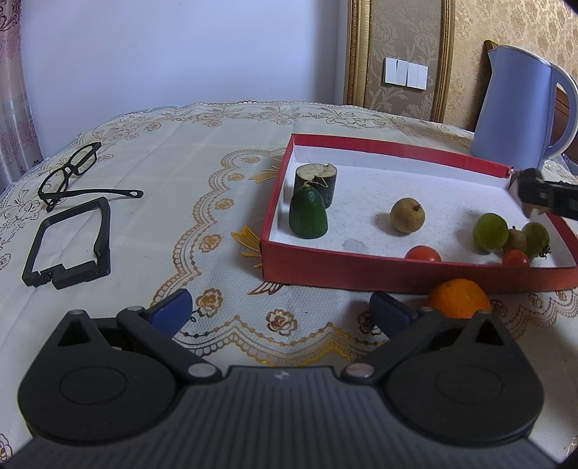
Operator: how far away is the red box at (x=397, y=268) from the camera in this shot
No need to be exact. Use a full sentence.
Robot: From the lens, the red box at (x=397, y=268) is about 14 centimetres away.
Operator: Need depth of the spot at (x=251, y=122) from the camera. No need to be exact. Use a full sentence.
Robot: The depth at the spot at (x=251, y=122) is 43 centimetres.
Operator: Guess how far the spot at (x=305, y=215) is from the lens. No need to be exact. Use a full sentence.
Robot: The estimated depth of the spot at (x=305, y=215) from the camera is 19 centimetres.
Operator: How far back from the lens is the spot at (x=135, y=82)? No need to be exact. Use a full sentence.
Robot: The depth of the spot at (x=135, y=82) is 71 centimetres.
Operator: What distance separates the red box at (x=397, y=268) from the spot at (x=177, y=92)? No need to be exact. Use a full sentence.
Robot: The distance of the red box at (x=397, y=268) from the spot at (x=177, y=92) is about 88 centimetres.
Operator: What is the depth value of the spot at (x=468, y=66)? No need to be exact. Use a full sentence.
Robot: Measured from the camera, the spot at (x=468, y=66) is 72 centimetres away.
